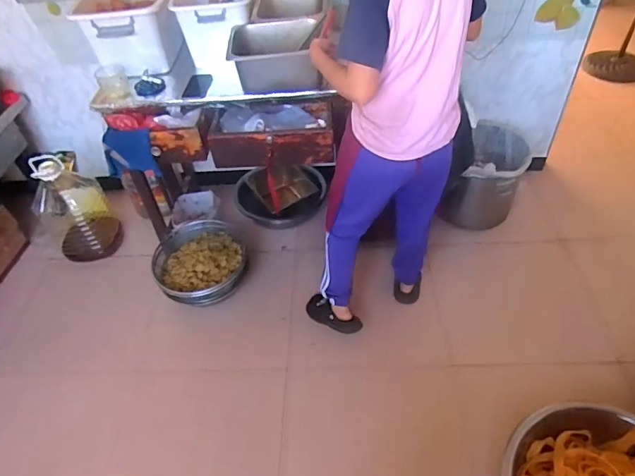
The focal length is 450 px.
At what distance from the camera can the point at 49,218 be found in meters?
1.862

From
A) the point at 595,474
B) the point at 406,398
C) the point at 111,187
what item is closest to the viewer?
the point at 595,474

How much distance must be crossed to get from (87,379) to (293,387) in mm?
745

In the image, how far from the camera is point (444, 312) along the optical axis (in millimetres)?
1762

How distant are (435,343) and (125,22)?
1540 millimetres

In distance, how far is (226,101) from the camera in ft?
4.839

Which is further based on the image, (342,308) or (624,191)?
(624,191)

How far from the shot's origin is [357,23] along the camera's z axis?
3.377ft

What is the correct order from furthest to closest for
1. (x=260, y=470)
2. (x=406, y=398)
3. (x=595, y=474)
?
(x=406, y=398) → (x=260, y=470) → (x=595, y=474)

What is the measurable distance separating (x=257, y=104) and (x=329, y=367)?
38.46 inches

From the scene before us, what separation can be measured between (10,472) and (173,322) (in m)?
0.675

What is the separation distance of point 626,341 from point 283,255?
127.8 centimetres

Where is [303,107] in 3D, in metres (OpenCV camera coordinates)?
(-0.052, -0.472, 1.610)

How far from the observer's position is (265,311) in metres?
1.810

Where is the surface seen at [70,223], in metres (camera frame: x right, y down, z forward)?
(-1.065, -0.061, 1.920)

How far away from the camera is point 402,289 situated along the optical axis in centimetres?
175.0

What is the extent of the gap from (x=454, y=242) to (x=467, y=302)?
0.914ft

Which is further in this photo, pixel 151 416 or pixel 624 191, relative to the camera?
pixel 624 191

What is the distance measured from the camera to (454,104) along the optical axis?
1.196 m

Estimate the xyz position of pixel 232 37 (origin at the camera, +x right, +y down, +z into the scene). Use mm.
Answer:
(-271, -639, 1421)

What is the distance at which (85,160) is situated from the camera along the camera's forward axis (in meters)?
2.190

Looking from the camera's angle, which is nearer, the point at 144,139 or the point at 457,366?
the point at 144,139

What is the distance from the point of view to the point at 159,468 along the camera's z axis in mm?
1363
